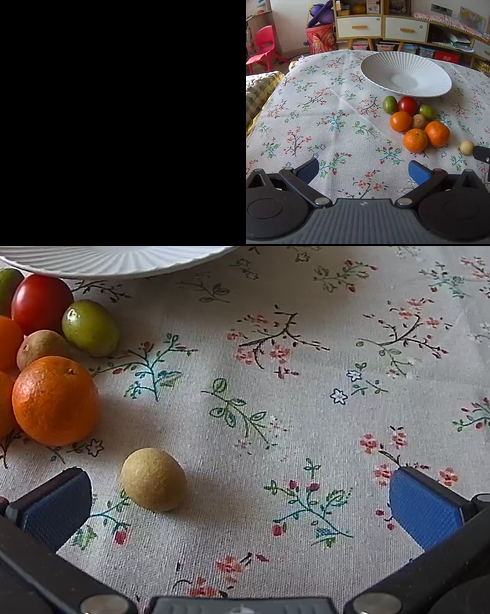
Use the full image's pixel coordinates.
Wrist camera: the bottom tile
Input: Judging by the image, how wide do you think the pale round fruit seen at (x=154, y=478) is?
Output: That'd be about 1.1 inches.
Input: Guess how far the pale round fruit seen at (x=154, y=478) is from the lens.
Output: 6.7 inches, roughly.
